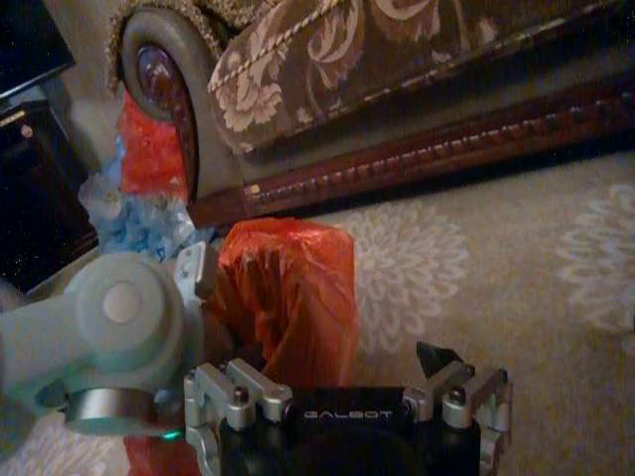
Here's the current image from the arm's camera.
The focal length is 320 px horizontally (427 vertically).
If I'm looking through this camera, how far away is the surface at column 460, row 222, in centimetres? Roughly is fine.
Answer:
Around 77 cm
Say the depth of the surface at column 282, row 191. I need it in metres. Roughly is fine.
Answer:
Around 0.98 m
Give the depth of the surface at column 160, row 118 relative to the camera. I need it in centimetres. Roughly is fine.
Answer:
Around 100 cm
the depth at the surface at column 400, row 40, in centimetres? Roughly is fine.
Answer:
Around 63 cm
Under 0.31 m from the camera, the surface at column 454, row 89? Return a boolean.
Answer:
False
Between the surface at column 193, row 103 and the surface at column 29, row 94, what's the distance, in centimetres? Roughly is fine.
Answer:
Around 171 cm
